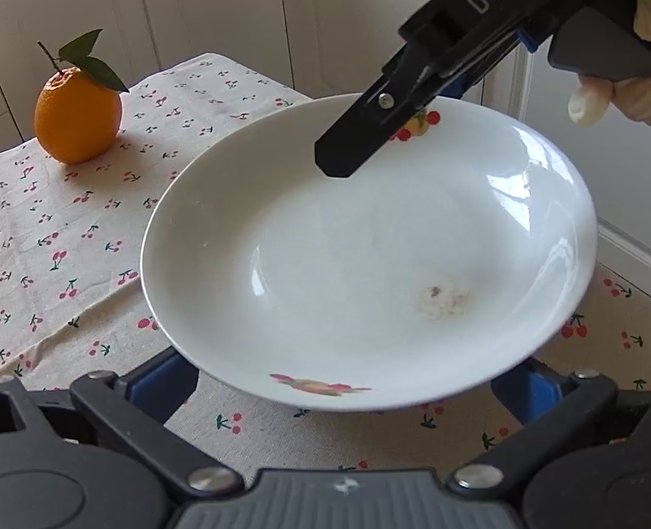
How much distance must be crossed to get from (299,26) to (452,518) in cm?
124.7

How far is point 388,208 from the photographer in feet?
0.678

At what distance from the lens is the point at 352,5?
0.907 m

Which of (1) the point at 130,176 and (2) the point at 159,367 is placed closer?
(2) the point at 159,367

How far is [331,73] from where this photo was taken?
1120 mm

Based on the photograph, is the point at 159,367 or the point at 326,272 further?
the point at 326,272

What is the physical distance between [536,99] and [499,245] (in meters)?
0.659

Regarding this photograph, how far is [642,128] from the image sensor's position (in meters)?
0.559

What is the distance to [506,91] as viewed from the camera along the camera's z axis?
736 millimetres

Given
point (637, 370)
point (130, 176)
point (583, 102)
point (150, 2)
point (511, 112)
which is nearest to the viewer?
point (583, 102)

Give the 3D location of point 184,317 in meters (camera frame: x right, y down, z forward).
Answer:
(-0.046, 0.018, 0.144)

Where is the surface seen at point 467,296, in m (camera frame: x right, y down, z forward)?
(0.054, 0.013, 0.169)

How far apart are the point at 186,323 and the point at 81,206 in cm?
22.7

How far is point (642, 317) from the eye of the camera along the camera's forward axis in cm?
20.0

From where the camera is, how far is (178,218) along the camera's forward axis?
182mm

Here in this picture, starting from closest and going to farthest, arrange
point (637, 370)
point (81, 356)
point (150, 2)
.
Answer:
point (637, 370) → point (81, 356) → point (150, 2)

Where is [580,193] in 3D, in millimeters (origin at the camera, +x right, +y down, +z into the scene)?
(92, -25, 144)

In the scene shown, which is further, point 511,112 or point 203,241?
point 511,112

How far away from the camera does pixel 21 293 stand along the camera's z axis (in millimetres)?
252

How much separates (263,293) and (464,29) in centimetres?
11.7

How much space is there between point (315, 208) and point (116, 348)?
0.422 feet

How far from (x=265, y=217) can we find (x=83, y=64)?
0.243 metres

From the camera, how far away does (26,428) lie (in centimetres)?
6.8
